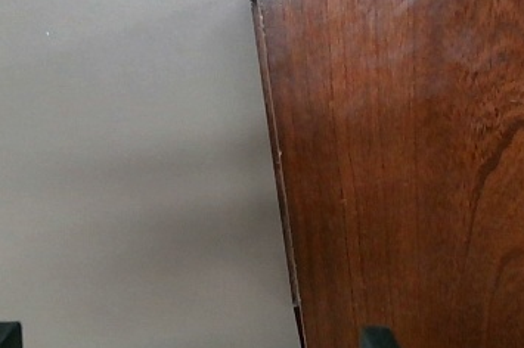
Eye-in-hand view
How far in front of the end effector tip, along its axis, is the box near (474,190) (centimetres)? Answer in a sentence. Depth-wise, along the approach, the box near (474,190) lies in front of the fingers by 21.2 cm.
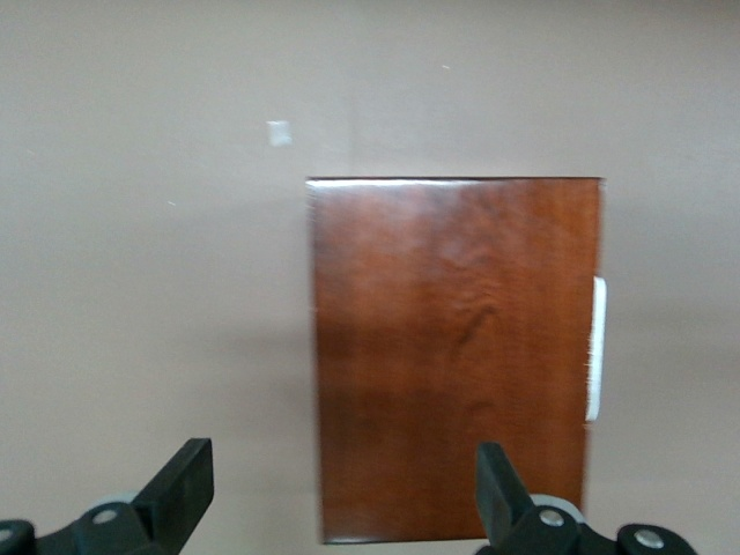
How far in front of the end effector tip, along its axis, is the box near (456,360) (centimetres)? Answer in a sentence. Depth-wise, along the approach, the box near (456,360) lies in front of the fingers by 23.8 cm.
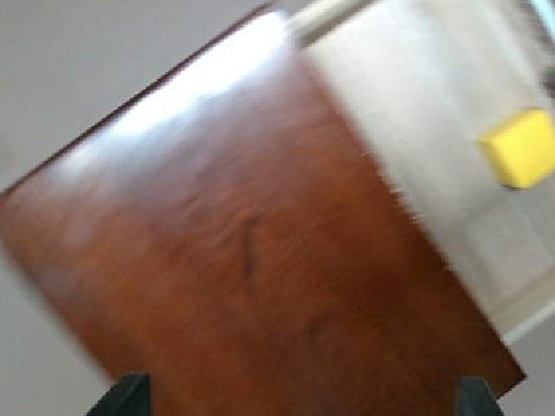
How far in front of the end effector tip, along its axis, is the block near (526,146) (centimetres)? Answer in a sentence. Depth-wise, along the approach, the block near (526,146) lies in front of the fingers by 28.3 cm.
